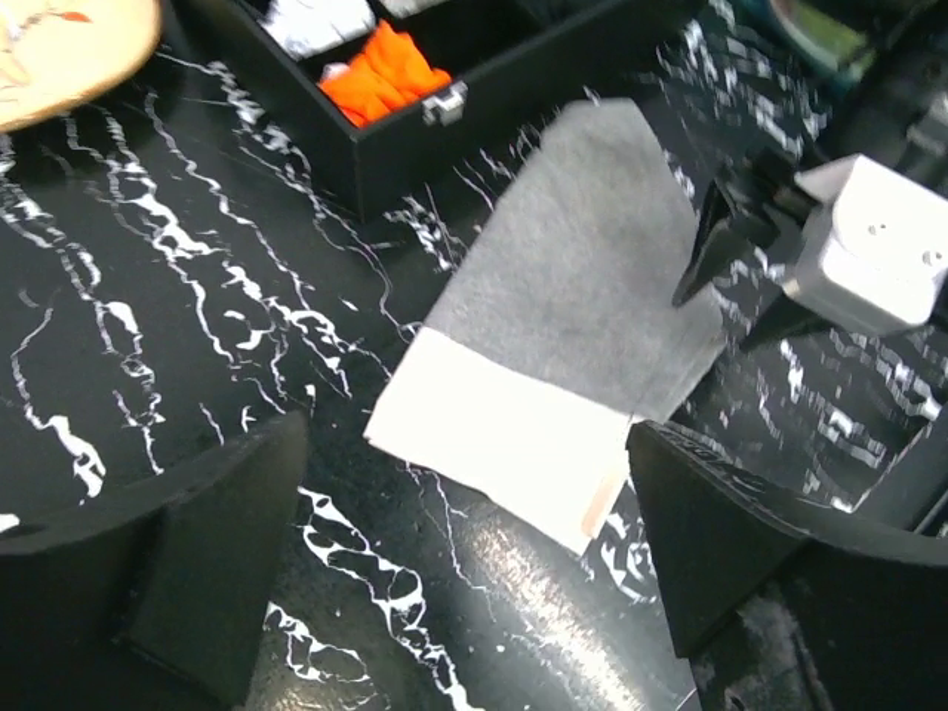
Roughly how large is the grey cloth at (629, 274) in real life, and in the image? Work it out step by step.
True span ≈ 17.4 cm
Edges: (503, 197), (722, 331)
Span in pixels = sqrt((722 - 503)^2 + (331 - 197)^2) = 257 px
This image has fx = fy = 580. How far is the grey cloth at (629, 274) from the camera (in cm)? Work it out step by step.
Distance = focal length * true span / span in pixels = 580 * 17.4 / 257 = 39.3 cm
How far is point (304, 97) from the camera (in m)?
0.334
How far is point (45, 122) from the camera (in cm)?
38.5
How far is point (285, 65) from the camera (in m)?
0.330
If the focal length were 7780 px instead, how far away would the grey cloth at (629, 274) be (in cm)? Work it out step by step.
Distance = focal length * true span / span in pixels = 7780 * 17.4 / 257 = 526.7 cm
